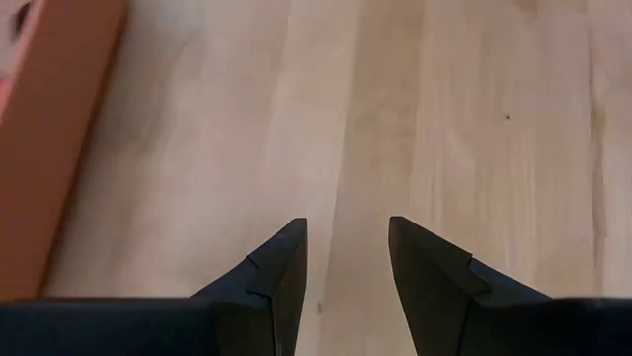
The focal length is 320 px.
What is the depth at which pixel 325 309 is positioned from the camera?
7.21 inches

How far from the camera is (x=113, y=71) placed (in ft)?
0.605

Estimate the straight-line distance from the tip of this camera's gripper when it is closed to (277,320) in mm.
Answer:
50

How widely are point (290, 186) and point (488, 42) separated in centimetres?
18.3

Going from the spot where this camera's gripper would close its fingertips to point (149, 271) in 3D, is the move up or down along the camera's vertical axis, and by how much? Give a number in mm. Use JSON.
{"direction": "down", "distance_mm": 29}

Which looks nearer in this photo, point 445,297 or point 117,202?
point 445,297

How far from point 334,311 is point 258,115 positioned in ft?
0.408

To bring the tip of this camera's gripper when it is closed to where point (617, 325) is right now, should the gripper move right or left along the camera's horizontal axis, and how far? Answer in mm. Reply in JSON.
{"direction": "right", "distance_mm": 23}

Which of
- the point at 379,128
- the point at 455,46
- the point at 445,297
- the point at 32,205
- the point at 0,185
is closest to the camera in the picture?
the point at 445,297

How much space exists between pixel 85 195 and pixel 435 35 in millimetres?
245

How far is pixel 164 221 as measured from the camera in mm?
176

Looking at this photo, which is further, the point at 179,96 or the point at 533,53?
the point at 533,53

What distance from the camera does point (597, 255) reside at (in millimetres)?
221

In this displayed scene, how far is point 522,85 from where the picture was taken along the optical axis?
0.767 feet

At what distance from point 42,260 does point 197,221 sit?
0.071m

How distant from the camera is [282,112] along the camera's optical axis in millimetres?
198

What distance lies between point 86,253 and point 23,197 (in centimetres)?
5.4

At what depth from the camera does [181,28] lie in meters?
0.196

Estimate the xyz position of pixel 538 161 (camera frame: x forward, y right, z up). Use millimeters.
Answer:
(225, 156, 14)

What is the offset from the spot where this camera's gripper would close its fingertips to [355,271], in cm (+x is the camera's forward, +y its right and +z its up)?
(8.0, 1.1, -3.4)

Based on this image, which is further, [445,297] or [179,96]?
[179,96]

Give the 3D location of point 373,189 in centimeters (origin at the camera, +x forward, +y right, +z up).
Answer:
(20.0, 3.4, -0.5)

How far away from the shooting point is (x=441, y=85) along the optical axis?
0.727ft

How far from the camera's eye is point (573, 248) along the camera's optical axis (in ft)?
0.716

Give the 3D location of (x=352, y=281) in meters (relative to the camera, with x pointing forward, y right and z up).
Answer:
(0.189, 0.020, -0.059)

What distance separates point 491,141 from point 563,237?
82mm

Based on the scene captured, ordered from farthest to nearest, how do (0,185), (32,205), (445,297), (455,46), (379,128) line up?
(455,46)
(379,128)
(32,205)
(0,185)
(445,297)
